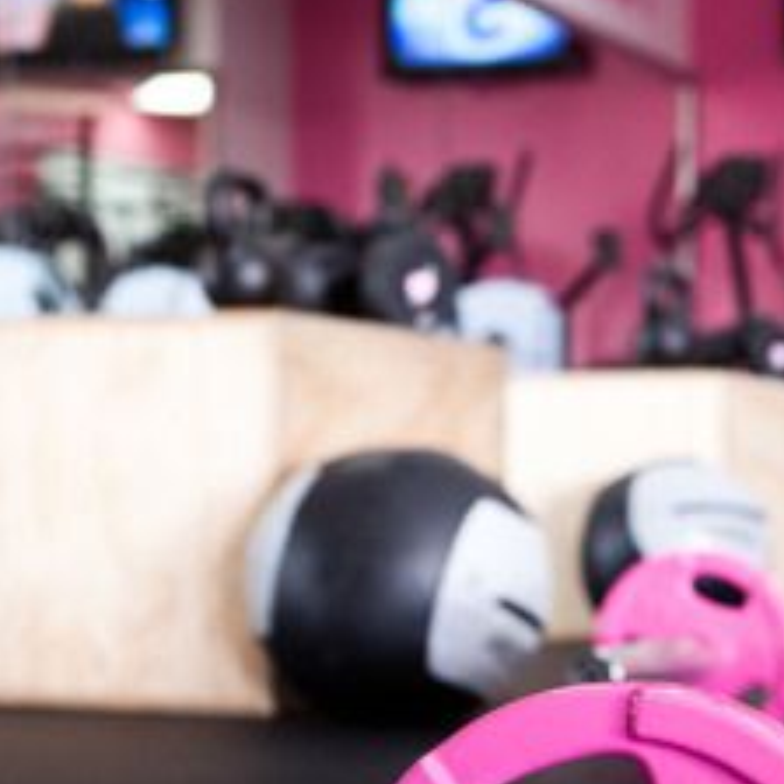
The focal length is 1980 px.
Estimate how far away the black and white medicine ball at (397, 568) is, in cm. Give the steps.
Opposite edges: (244, 583), (552, 583)
Physical size ≈ 31.4 cm
Apparent size = 552 - 244 = 308 px
Distance = focal length × physical size / apparent size = 1980 × 31.4 / 308 = 201.9 cm
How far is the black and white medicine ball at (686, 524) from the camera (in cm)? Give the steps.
Opposite edges: (579, 559), (766, 514)
Physical size ≈ 26.8 cm
Apparent size = √((766 - 579)² + (559 - 514)²) = 192 px
Distance = focal length × physical size / apparent size = 1980 × 26.8 / 192 = 276.4 cm
